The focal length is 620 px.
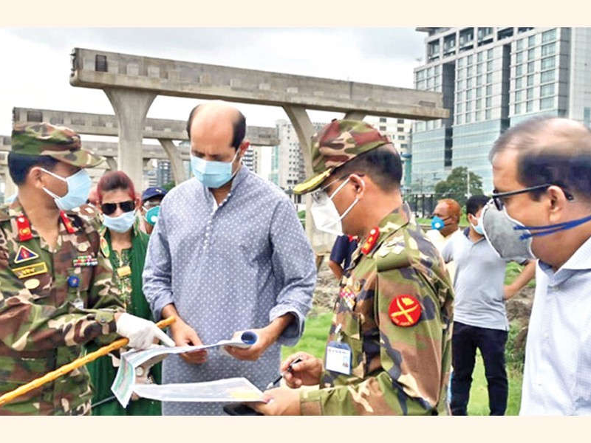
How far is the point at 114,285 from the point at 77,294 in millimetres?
187

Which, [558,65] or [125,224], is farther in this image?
[558,65]

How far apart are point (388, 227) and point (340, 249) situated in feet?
10.4

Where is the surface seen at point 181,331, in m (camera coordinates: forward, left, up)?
(2.52, 0.46, -0.44)

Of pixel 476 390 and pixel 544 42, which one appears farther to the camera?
pixel 544 42

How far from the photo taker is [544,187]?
1513mm

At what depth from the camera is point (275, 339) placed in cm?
247

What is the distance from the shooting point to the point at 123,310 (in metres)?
2.61

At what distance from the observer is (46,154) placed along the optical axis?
8.09 feet

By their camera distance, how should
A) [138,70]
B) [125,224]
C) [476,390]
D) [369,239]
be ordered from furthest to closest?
[138,70] → [476,390] → [125,224] → [369,239]

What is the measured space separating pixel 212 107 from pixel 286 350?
173 inches

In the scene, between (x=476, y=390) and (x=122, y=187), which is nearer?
(x=122, y=187)

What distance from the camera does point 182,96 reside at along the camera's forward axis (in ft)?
32.6

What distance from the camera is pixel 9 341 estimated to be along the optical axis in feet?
7.22

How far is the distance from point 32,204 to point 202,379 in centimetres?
98

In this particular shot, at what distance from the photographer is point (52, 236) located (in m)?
2.48

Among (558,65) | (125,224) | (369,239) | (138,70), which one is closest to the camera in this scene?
(369,239)

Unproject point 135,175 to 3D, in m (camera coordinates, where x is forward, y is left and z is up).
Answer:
(9.71, 2.49, 0.72)

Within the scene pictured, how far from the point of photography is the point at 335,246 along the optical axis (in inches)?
200

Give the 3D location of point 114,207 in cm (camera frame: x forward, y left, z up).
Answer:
(374, 109, 9)

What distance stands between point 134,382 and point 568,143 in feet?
4.81

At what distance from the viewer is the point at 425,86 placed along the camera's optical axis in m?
53.5

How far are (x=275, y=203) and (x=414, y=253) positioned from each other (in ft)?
3.39
